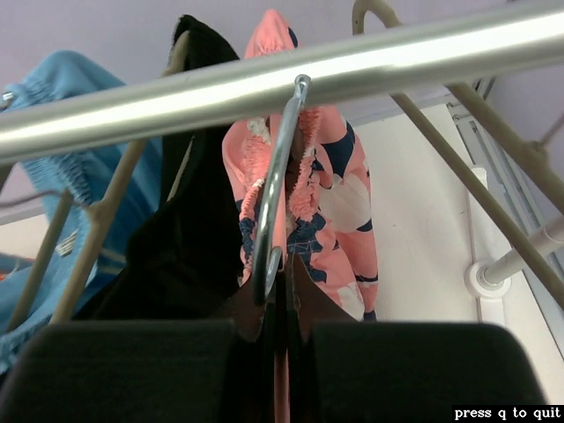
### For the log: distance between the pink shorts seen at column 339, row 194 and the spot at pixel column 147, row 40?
0.394 m

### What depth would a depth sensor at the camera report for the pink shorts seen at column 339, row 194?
0.214 m

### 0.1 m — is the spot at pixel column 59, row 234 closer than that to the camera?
no

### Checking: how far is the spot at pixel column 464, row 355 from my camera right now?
0.032 m

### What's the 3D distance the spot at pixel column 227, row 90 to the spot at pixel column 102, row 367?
0.107 m

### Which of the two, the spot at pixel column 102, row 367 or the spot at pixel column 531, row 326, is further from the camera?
the spot at pixel column 531, row 326

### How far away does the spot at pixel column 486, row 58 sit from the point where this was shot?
0.105 m

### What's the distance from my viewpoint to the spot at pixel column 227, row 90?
0.121 m

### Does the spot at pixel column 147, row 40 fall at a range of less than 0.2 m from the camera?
no

